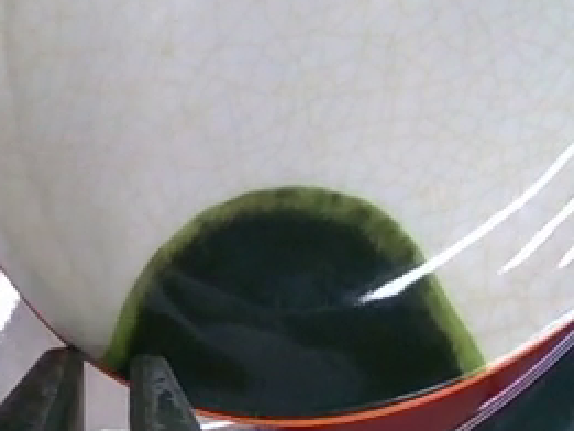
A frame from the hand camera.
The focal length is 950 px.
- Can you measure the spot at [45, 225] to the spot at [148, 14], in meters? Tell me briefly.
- About 0.036 metres, straight-line.
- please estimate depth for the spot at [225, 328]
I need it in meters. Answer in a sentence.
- It's 0.162 metres away.
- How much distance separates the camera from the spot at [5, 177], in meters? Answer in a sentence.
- It's roughly 0.139 metres from the lens.
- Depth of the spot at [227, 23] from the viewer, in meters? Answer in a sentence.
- It's about 0.150 metres away.
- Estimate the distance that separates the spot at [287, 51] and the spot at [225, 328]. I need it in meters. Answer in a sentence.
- It comes to 0.047 metres.
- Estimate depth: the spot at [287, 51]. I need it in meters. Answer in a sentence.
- I'd estimate 0.155 metres.
